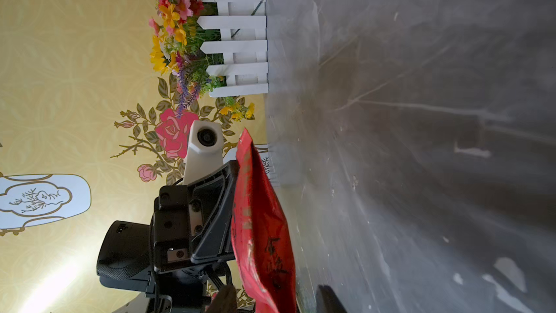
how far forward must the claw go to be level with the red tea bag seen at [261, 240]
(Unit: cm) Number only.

1.6

